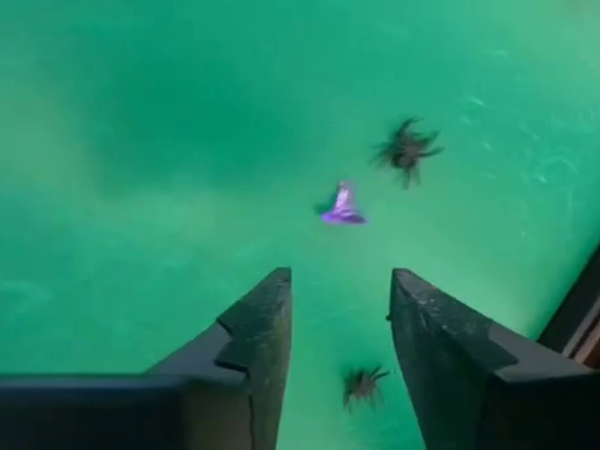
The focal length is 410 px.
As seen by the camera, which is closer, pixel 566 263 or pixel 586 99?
pixel 586 99

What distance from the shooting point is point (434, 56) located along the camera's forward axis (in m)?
0.195

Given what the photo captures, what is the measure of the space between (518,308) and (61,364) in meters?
0.265

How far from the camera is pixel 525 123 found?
217 millimetres

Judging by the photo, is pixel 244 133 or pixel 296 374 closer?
pixel 244 133

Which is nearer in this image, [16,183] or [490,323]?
[490,323]

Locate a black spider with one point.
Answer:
(405,148)

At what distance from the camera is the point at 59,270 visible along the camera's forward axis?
189 millimetres

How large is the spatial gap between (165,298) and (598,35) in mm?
263

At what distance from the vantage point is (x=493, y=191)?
0.743 feet

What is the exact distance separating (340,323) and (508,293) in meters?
0.111

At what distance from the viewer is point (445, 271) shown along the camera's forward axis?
23.7 cm

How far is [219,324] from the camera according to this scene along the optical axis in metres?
0.075

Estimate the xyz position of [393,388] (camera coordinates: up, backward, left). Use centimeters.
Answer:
(-10.3, -25.7, -5.9)

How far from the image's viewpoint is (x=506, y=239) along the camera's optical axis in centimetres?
23.9

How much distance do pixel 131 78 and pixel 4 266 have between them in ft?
0.333

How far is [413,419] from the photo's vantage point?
0.270 metres

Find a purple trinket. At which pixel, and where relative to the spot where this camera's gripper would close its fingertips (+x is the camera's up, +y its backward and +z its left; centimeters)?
[340, 204], offset (2.9, -10.0, -0.7)

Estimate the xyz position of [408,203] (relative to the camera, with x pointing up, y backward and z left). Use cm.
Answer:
(1.2, -21.7, -5.8)
